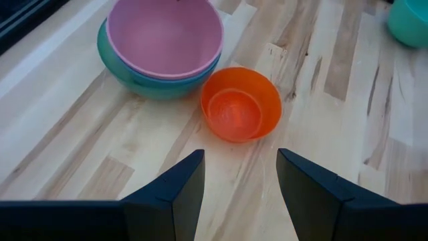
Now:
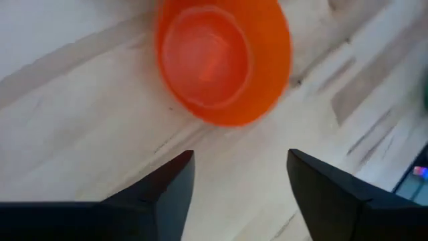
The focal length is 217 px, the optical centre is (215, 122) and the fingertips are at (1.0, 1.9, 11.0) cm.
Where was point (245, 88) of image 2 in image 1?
[262, 116]
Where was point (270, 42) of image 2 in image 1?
[260, 86]
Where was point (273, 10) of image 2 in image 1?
[251, 72]
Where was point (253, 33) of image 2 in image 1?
[249, 88]
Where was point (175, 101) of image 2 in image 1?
[231, 145]
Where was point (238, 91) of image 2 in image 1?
[260, 120]
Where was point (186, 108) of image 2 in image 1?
[239, 144]
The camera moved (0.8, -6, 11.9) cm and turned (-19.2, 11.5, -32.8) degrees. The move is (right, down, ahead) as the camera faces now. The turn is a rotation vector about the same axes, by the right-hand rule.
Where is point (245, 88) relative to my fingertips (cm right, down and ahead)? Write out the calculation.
Same point in image 1: (262, 116)
Lens distortion: small
Corrected for the turn = (262, 116) rotated by (19.2, -11.5, 32.8) degrees = (237, 60)
Shift in y = 60 - 88 = -28 px
Pixels from centre = 60 - 122 = -62 px
Depth = (focal length × move down - pixels from centre × move ahead) / shift = (217 × (-6) - (-62) × 11.9) / (-28) = (-1302 - (-737.8)) / (-28) = -564.2 / (-28) = 20.2 cm
Right of the camera = (x - centre x) × depth / focal length = (245 - 215) × 20.2 / 217 = 2.8 cm
Down from the camera = (y - centre y) × depth / focal length = (88 - 122) × 20.2 / 217 = -3.2 cm
From the fingertips = (right, down, depth) - fingertips = (2.8, -3.2, 20.2) - (1.0, 1.9, 11.0) = (1.8, -5.1, 9.2) cm
Between the fingers? no
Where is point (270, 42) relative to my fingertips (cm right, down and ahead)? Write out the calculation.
Same point in image 1: (260, 86)
Lens distortion: small, but there's too little parallax to triangulate reliably
Estimated depth ≈ 19.8 cm
Right of the camera = (x - centre x) × depth / focal length = (270 - 215) × 19.8 / 217 = 5.0 cm
Down from the camera = (y - centre y) × depth / focal length = (42 - 122) × 19.8 / 217 = -7.3 cm
From the fingertips = (right, down, depth) - fingertips = (5.0, -7.3, 19.8) - (1.0, 1.9, 11.0) = (4.0, -9.2, 8.8) cm
Between the fingers? no
